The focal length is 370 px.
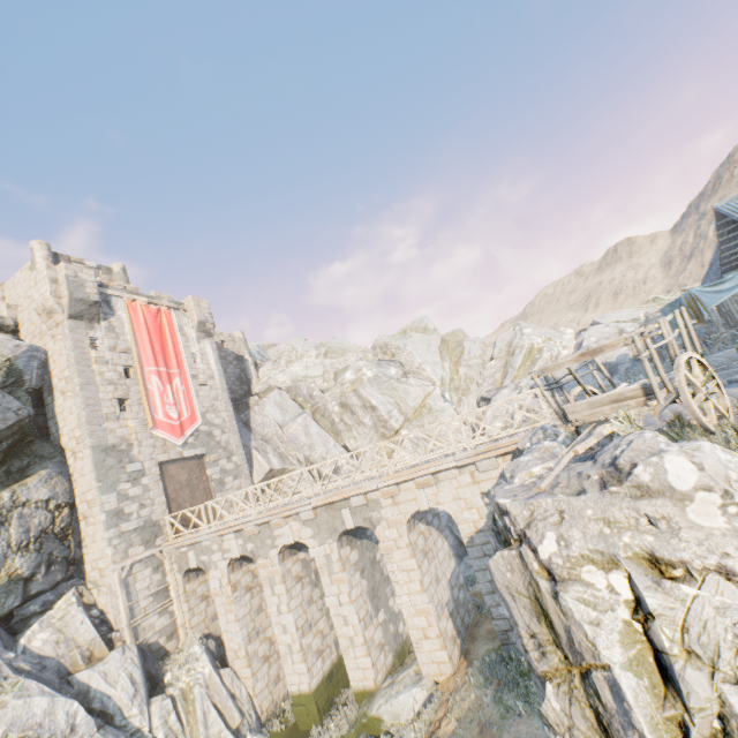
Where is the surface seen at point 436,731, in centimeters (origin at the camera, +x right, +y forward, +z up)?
(192, 1048, -1030)

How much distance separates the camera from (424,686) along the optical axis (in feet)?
40.1

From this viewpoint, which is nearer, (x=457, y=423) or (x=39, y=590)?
(x=39, y=590)

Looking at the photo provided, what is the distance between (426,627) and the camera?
41.4 feet

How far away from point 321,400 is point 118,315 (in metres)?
17.0

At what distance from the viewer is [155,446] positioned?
19.6 meters

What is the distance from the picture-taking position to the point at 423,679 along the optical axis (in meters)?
12.4

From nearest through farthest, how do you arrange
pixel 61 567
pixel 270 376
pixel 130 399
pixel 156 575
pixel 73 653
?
pixel 73 653
pixel 61 567
pixel 156 575
pixel 130 399
pixel 270 376

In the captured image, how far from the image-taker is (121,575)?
15.9m

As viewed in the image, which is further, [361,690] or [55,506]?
[55,506]

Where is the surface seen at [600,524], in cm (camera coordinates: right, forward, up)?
(208, 332, -140)

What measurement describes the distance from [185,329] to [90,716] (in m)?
18.9

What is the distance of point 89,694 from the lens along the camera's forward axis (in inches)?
515

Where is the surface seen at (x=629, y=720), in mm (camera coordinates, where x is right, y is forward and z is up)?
(1906, 2705, -2574)

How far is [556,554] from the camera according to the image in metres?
3.52

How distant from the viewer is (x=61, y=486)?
55.0 feet

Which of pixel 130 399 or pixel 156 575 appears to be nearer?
pixel 156 575

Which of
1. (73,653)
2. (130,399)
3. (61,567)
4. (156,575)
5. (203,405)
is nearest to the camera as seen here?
(73,653)

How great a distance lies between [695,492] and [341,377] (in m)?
32.0

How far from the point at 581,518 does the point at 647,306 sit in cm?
4528

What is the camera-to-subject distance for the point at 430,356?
116 feet

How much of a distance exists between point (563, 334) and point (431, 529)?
23654 mm

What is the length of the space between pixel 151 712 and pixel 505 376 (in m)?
28.7
